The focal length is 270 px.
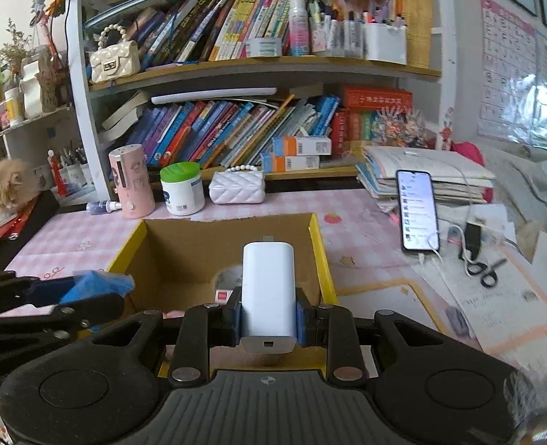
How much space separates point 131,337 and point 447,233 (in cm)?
51.8

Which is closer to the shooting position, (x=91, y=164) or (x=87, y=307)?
(x=87, y=307)

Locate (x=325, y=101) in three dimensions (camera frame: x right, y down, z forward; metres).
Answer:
(0.141, -0.321, 0.679)

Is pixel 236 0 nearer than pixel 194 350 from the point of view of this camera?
No

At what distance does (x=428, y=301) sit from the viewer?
0.354 meters

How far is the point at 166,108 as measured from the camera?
2.101ft

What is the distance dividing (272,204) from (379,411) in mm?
594

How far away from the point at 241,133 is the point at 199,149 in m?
0.119

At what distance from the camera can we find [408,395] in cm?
4.6

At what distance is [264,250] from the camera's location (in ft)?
0.414

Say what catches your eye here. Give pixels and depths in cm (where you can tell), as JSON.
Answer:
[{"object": "bookshelf", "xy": [239, 68]}, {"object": "open yellow box", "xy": [322, 256], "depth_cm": 27.5}, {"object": "white charger", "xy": [268, 293], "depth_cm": 11.3}]

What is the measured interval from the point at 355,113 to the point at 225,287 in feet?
1.960

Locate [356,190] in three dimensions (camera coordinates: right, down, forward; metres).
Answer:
(0.211, -0.083, 0.682)

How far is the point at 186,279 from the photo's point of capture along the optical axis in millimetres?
401

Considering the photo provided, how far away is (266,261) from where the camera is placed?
123 mm

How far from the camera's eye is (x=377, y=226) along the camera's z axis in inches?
21.07

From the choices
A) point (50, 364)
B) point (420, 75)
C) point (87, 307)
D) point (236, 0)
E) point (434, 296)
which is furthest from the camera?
point (420, 75)

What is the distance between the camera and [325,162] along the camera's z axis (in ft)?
2.351
